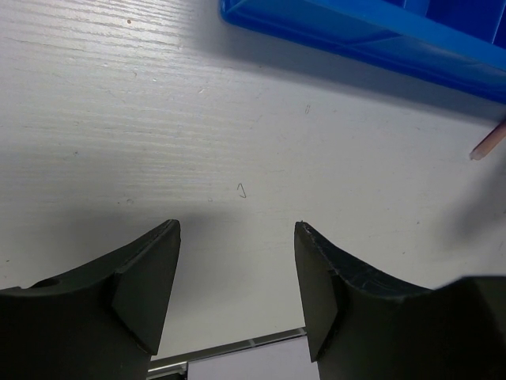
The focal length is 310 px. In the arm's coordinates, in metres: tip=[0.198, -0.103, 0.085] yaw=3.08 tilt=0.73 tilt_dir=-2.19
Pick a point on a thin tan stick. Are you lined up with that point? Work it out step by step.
Thin tan stick: at (496, 136)
Going straight down, the gripper lands at: (193, 189)
Gap right in the picture ≈ 0.322 m
Gap up in the picture ≈ 0.025 m
Picture right, in the arm's axes = (cos(yaw), sin(yaw)) = (cos(3.08), sin(3.08)) = (-0.998, 0.062)
Picture up, in the arm's axes = (-sin(yaw), cos(yaw)) = (-0.062, -0.998)
Move = gap right × picture right + gap up × picture up = 0.322 × (-0.998, 0.062) + 0.025 × (-0.062, -0.998) = (-0.323, -0.005) m
Target = tip + move = (0.198, -0.103) + (-0.323, -0.005) = (-0.125, -0.108) m
Distance to move = √((-0.323)² + (-0.005)²) = 0.323 m
Lined up (within 0.02 m)? 0.323 ≥ 0.02, so no
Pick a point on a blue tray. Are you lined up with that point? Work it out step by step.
Blue tray: at (447, 43)
Going straight down, the gripper lands at: (193, 189)
Gap right in the picture ≈ 0.112 m
Gap up in the picture ≈ 0.088 m
Picture right, in the arm's axes = (cos(yaw), sin(yaw)) = (cos(3.08), sin(3.08)) = (-0.998, 0.062)
Picture up, in the arm's axes = (-sin(yaw), cos(yaw)) = (-0.062, -0.998)
Move = gap right × picture right + gap up × picture up = 0.112 × (-0.998, 0.062) + 0.088 × (-0.062, -0.998) = (-0.117, -0.081) m
Target = tip + move = (0.198, -0.103) + (-0.117, -0.081) = (0.081, -0.184) m
Distance to move = √((-0.117)² + (-0.081)²) = 0.142 m
Lined up (within 0.02 m)? 0.142 ≥ 0.02, so no
